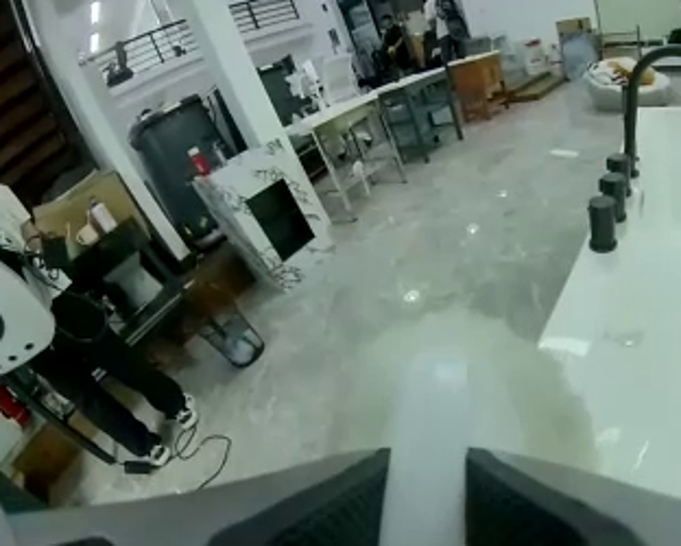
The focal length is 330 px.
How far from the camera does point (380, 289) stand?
1.615 metres

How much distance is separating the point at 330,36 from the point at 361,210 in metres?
7.469

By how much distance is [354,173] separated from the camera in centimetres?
257.4

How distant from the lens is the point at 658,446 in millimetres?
434

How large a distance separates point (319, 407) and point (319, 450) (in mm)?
184

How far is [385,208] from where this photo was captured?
2441mm

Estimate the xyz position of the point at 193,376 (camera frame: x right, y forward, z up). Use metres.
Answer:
(-0.831, 1.796, -0.554)

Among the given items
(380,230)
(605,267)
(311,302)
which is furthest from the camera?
(380,230)

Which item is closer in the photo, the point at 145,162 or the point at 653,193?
the point at 653,193

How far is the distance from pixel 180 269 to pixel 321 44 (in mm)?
8172

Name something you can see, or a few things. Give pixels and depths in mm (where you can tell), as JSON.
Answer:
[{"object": "pale handle", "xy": [426, 494]}, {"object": "black tap", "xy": [629, 132], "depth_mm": 493}]

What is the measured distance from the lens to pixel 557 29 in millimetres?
4002

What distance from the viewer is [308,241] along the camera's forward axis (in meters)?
2.087

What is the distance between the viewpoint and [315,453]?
103.7 cm

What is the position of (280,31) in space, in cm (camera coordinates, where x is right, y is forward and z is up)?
(-186.6, 791.6, 627.2)

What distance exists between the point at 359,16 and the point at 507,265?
8.214m

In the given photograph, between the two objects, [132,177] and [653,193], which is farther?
[132,177]

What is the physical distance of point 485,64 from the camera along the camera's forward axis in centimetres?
332.0
